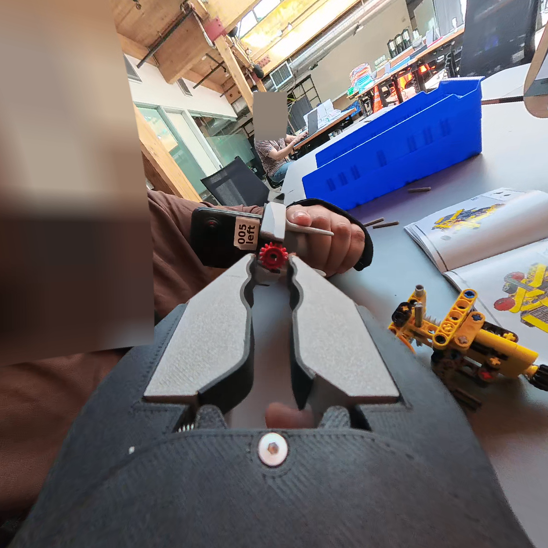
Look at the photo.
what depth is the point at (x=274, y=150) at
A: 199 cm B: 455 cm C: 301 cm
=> C
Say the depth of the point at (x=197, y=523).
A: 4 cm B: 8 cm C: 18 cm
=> A
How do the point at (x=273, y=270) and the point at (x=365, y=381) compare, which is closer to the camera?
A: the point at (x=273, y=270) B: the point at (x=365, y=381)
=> B
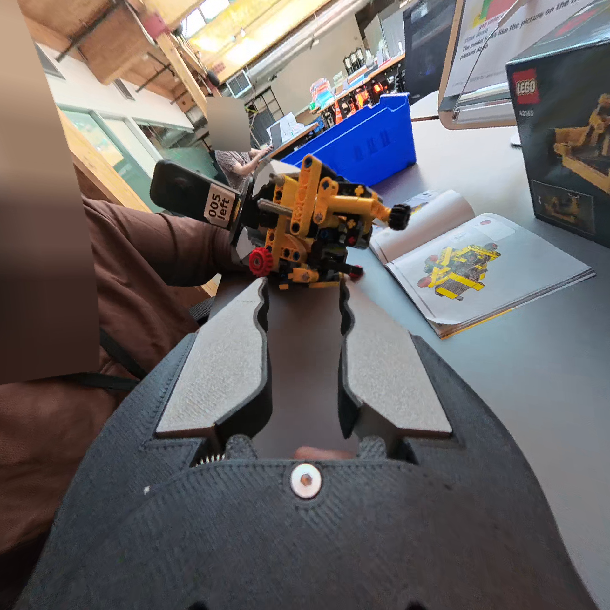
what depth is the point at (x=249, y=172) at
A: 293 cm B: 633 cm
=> A
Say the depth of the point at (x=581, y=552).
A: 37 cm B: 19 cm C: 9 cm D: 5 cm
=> C
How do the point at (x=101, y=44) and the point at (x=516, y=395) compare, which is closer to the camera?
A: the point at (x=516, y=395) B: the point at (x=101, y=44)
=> A
